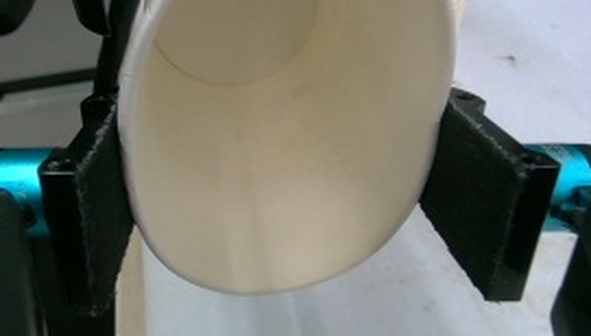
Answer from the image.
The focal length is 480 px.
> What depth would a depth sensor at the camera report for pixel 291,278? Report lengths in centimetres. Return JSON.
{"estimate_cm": 10.6}
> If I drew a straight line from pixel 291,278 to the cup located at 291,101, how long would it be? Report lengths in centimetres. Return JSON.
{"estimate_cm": 5.7}
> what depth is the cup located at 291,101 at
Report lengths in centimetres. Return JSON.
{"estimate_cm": 14.3}
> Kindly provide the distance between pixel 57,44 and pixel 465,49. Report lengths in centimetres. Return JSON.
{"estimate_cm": 183.5}
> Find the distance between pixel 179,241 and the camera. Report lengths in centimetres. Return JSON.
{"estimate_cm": 9.6}
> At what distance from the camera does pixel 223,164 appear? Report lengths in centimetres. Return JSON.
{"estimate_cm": 12.4}
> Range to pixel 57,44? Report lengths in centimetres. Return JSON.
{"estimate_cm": 178.2}
